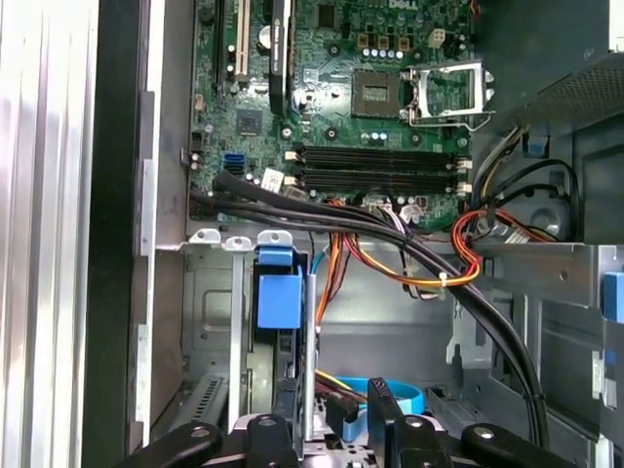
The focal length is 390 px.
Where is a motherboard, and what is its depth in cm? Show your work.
Location: (310, 93)
Opposite edges: (193, 100), (443, 114)
Size in pixels = sqrt((443 - 193)**2 + (114 - 100)**2) = 250 px
Physical size ~ 21.8 cm
Depth = focal length * physical size / size in pixels = 390 * 21.8 / 250 = 34.0 cm
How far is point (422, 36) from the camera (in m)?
0.343
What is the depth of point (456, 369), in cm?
35.8
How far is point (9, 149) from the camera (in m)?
0.334
